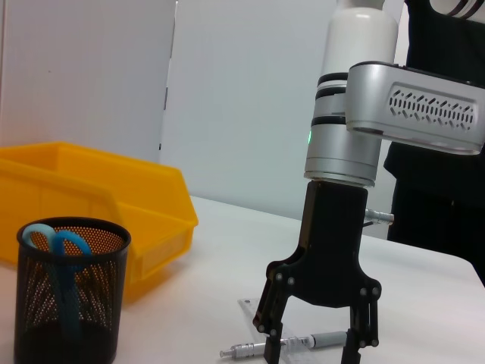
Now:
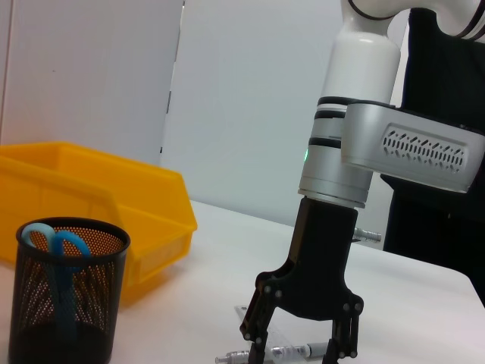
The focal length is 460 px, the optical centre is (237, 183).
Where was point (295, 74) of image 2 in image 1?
[291, 66]
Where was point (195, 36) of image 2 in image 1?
[189, 31]
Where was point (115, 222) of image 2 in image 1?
[115, 220]
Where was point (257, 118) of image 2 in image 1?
[254, 112]
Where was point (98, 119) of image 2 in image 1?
[95, 118]
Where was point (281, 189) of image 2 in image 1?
[281, 182]
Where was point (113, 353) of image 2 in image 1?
[118, 350]
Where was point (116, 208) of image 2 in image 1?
[116, 206]
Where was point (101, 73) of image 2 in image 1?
[96, 71]
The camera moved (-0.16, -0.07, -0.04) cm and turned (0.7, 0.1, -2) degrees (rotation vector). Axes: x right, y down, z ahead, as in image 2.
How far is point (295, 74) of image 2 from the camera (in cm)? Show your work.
In image 1: (291, 66)
Lens distortion: small
Without the rotation = (291, 66) rotated by (-0.7, -0.1, 2) degrees = (294, 74)
Disparity in x = 294 - 295 = -1 px, too small to triangulate
Depth: about 82.5 cm
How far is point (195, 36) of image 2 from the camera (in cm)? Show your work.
In image 1: (189, 31)
Lens distortion: small
Without the rotation = (189, 31) rotated by (-0.7, -0.1, 2) degrees = (194, 36)
Disparity in x = 194 - 195 = -1 px, too small to triangulate
Depth: about 85.5 cm
